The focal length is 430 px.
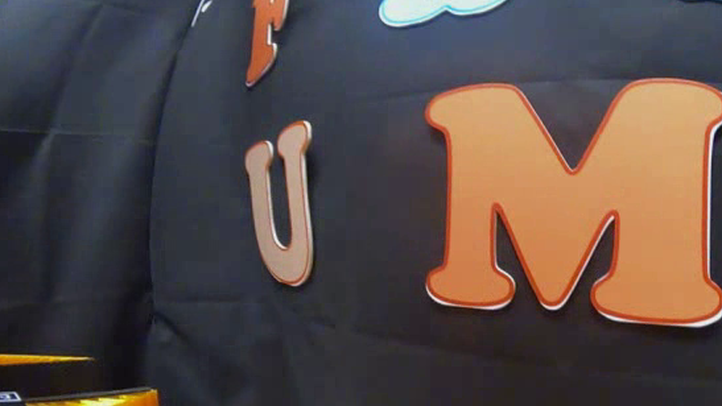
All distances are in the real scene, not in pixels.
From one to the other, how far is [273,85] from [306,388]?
2.071 feet

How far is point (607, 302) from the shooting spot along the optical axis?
38.8 cm

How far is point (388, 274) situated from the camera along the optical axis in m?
0.582

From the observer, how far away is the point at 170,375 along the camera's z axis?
85.6cm

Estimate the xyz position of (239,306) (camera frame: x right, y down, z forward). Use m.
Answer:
(-0.243, 0.212, 0.777)

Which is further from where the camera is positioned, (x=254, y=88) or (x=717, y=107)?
(x=254, y=88)

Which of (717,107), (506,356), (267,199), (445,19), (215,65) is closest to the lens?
(717,107)

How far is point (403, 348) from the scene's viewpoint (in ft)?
1.818

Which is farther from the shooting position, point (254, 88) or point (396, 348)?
point (254, 88)

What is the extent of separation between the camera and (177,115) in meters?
0.992

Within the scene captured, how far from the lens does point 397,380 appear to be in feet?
1.821

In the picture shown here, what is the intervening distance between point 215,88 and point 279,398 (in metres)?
0.755

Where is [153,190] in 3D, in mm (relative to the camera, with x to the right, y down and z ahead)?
(-531, -60, 991)

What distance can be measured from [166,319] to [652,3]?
3.644ft

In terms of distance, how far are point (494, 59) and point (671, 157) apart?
272 millimetres

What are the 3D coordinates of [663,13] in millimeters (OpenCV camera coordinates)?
(343, -301, 387)

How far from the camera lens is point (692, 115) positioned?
351 millimetres

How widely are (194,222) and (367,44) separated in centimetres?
53.3

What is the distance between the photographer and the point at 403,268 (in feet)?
1.868

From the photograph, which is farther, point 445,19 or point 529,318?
point 445,19

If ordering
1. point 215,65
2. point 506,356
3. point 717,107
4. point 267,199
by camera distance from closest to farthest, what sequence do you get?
point 717,107
point 506,356
point 267,199
point 215,65

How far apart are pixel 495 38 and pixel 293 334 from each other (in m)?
0.608

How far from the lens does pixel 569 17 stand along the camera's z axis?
1.528 feet
